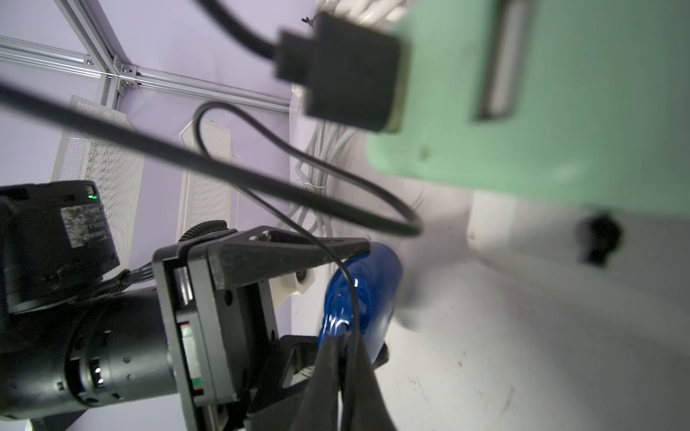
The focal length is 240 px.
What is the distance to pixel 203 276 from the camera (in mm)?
109

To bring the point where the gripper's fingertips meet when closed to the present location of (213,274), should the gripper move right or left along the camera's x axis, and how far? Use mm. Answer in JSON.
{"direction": "left", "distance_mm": 58}

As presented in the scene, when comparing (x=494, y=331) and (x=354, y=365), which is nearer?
(x=354, y=365)

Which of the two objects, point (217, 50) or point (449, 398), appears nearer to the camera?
point (449, 398)

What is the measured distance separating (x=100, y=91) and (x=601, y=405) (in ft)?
2.655

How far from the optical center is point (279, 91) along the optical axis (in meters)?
0.664

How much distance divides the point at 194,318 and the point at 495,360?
13.2 cm

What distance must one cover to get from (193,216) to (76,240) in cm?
29.5

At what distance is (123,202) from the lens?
0.465m

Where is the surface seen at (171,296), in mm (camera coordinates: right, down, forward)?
(-78, 37, 112)

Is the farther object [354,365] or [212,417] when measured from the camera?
[212,417]

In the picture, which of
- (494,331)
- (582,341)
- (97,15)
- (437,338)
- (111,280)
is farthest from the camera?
(97,15)

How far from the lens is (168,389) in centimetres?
12.5

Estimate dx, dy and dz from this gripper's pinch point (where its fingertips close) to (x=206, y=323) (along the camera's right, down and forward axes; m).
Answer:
(-0.062, -0.002, 0.016)

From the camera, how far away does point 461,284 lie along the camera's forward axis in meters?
0.118

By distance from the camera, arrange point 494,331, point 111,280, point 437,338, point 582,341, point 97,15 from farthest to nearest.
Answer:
point 97,15 → point 111,280 → point 437,338 → point 494,331 → point 582,341

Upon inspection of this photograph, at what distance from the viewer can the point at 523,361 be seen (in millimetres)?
91

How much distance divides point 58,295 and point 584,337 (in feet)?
0.786

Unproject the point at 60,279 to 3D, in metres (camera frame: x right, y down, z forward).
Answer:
(-0.153, 0.035, 0.132)

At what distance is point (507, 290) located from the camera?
3.84 inches

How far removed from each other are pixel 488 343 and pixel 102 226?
8.72 inches

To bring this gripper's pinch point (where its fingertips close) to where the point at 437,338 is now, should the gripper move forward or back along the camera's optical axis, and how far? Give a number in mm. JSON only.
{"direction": "forward", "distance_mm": 36}

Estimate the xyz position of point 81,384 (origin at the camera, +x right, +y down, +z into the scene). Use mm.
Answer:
(-134, 84, 124)

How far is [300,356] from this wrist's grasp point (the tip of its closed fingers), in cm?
8.3

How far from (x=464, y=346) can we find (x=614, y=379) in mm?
53

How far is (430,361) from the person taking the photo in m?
0.135

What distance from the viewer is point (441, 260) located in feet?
0.430
